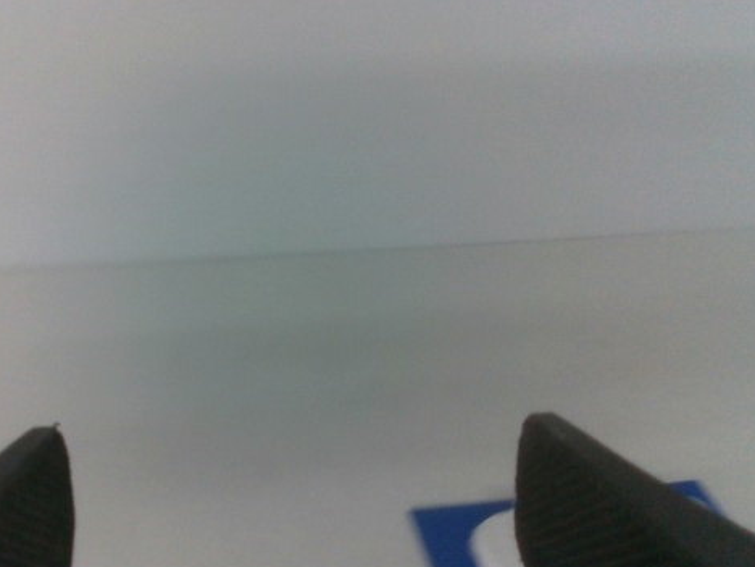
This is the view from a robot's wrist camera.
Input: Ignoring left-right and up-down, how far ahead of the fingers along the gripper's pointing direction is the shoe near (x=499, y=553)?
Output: 19.7 centimeters
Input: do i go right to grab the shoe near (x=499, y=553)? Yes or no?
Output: Yes
